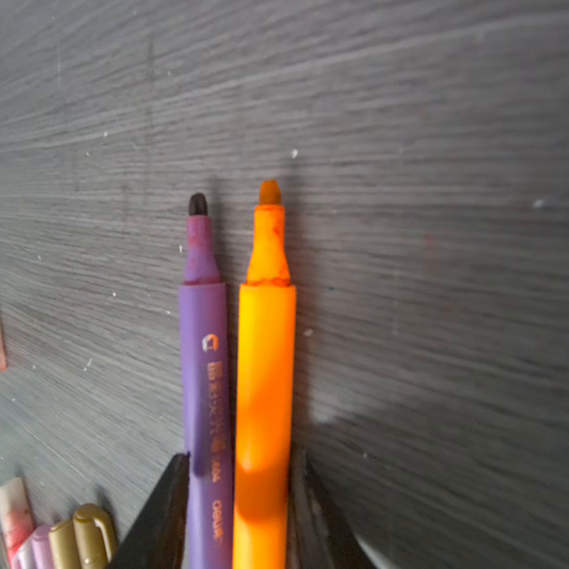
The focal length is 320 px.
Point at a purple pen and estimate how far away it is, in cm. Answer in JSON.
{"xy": [203, 291], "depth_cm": 9.5}
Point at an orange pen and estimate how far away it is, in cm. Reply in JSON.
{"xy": [266, 291], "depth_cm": 8.3}
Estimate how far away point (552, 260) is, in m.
0.062
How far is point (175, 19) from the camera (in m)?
0.106
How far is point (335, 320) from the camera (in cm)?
8.6
